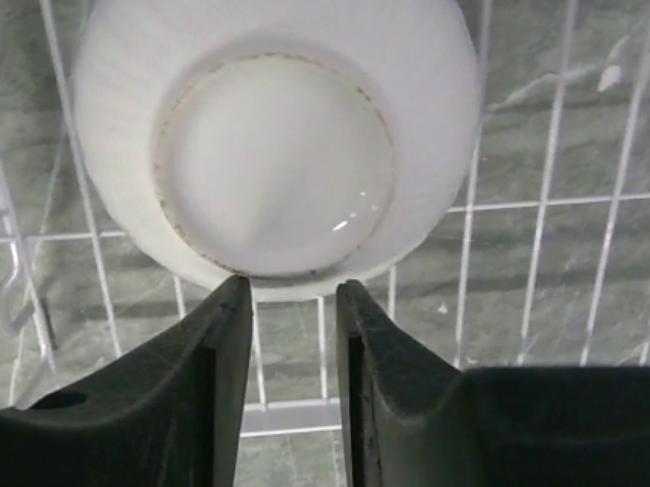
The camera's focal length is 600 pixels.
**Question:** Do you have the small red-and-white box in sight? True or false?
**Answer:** false

